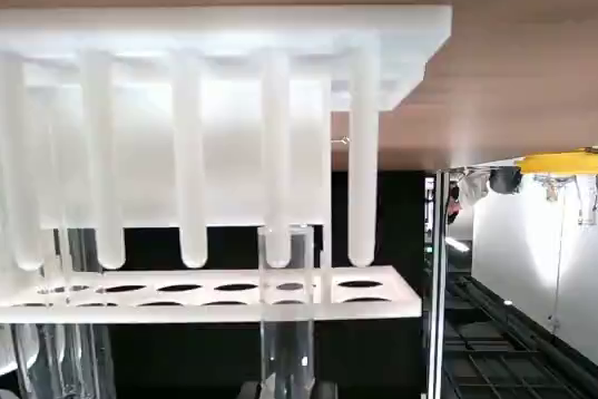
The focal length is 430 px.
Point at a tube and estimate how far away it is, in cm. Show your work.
Position in the image: (285, 286)
Edge pixels: (262, 376), (313, 376)
Apparent span = 313 - 262 = 51 px
Physical span: about 1.7 cm
Distance from the camera = focal length * physical span / apparent span = 430 * 1.7 / 51 = 14.3 cm
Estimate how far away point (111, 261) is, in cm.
15.0
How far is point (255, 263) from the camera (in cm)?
142.6
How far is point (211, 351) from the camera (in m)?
1.480
